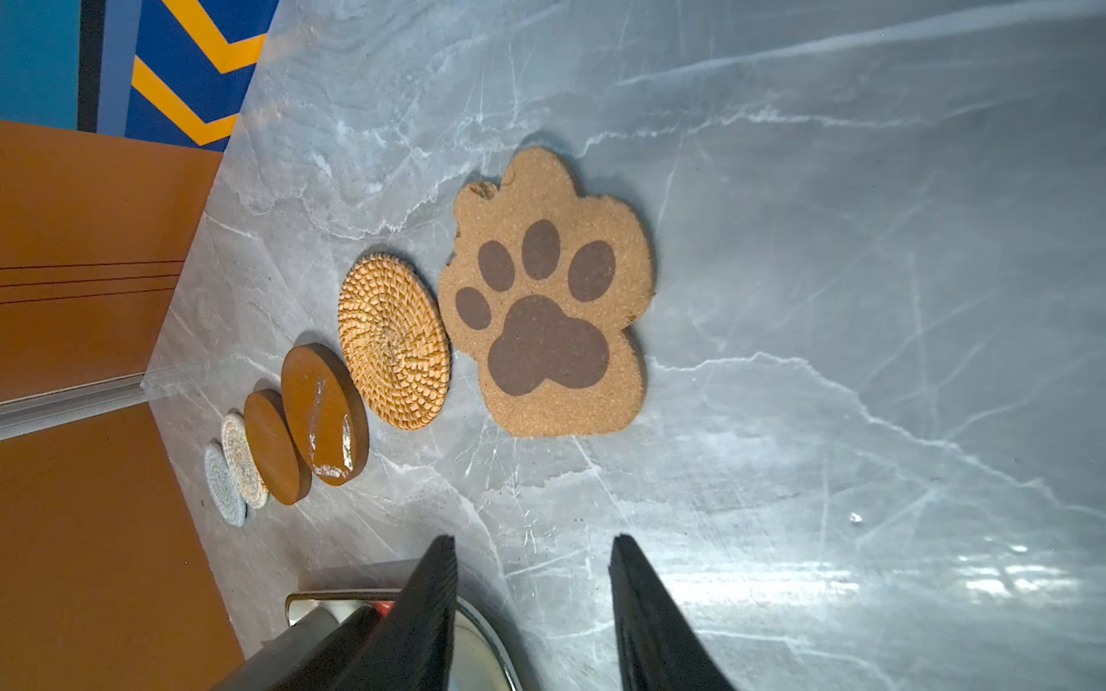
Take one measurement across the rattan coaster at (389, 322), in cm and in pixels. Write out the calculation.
Real span ~ 10.5 cm
Edge pixels: (365, 258), (422, 426)
Span in pixels = sqrt((422 - 365)**2 + (426 - 258)**2) = 177 px
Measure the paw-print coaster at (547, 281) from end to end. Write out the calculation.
Real span ~ 12.1 cm
Edge pixels: (546, 151), (546, 436)
Span in pixels = 436 - 151 = 285 px
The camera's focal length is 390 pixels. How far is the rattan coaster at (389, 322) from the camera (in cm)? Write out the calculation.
Distance = focal length * real span / span in pixels = 390 * 10.5 / 177 = 23.1 cm
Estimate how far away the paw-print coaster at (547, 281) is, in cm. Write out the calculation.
Distance = focal length * real span / span in pixels = 390 * 12.1 / 285 = 16.6 cm
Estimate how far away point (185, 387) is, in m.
0.54
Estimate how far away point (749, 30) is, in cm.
12.2
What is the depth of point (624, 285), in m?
0.15
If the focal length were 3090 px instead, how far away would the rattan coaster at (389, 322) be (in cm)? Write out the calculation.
Distance = focal length * real span / span in pixels = 3090 * 10.5 / 177 = 183.3 cm
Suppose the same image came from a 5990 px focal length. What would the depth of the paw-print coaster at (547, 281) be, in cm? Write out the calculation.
Distance = focal length * real span / span in pixels = 5990 * 12.1 / 285 = 254.3 cm
